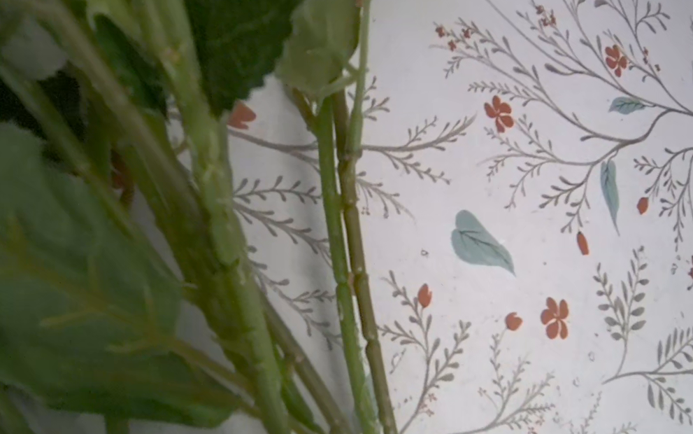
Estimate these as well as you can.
Give me the range from the camera to the spot at pixel [382, 152]. Spell it out.
seventeen centimetres
Which is further off, the spot at pixel [343, 231] or the spot at pixel [496, 148]?
the spot at pixel [496, 148]
Roughly how far is the spot at pixel [343, 231] from the spot at pixel [487, 244] in the actual scene? Spell it out.
six centimetres
Work out how far the spot at pixel [3, 419] is from the spot at pixel [457, 235]. Spell it out.
fifteen centimetres
The spot at pixel [487, 244] is how far from the camera? Spell it out.
eighteen centimetres
Can you estimate how far the spot at pixel [382, 152] is from the spot at pixel [14, 281]? Spell it out.
twelve centimetres
From where this photo was taken, how far away is the spot at pixel [14, 281]? Spell it out.
seven centimetres
What depth would a depth sensor at the camera report for the spot at pixel [457, 235]? Spell it out.
eighteen centimetres
